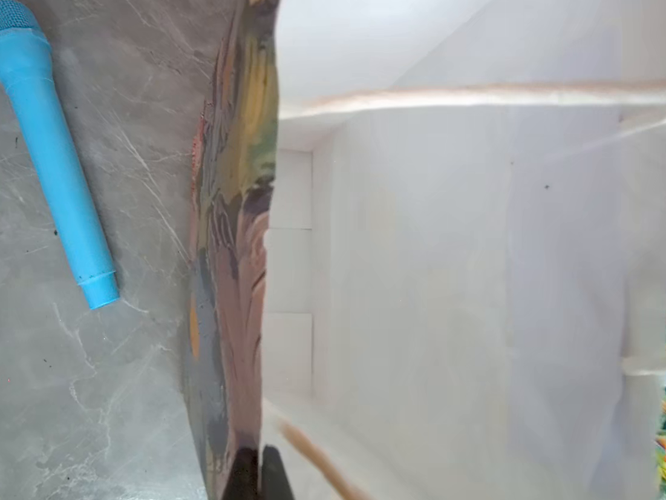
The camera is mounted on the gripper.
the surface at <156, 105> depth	0.337 m
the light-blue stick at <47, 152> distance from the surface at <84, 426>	0.204 m
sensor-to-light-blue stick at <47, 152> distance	0.277 m
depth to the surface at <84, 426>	0.299 m
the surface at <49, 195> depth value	0.279 m
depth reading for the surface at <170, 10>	0.348 m
